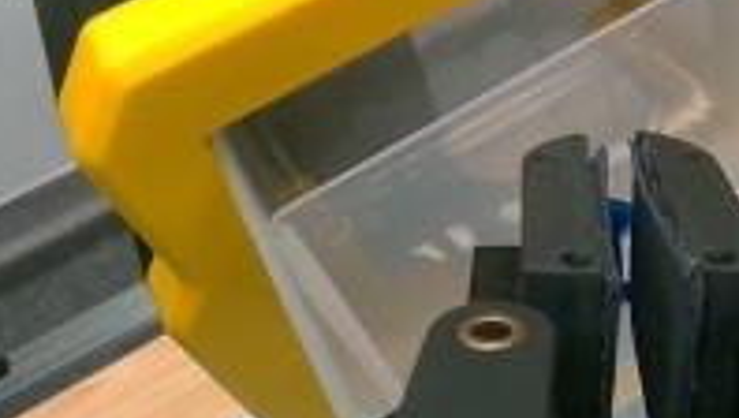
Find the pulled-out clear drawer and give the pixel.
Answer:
(557, 128)

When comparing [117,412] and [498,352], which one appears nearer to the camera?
[498,352]

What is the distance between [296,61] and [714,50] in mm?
76

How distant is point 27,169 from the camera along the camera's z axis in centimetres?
152.6

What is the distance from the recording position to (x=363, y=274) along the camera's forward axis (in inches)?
5.57

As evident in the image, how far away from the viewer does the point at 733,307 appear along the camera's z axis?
0.07 m

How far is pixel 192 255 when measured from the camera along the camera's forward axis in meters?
0.14

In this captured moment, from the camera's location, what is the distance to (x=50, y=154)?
1515 mm

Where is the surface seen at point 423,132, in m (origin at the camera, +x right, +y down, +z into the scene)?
(0.009, -0.012, 0.128)

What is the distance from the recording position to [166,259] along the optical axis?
14.4 centimetres

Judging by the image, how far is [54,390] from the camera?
4.526 ft

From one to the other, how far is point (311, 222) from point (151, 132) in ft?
0.09

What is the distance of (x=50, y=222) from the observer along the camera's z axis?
62.06 inches

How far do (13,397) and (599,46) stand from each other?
142.6cm

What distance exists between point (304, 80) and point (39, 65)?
1.38m

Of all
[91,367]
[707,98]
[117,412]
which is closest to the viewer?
[707,98]

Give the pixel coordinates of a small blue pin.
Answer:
[613,225]

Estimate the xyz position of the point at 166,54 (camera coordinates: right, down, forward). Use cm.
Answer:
(-2.8, -2.2, 12.1)
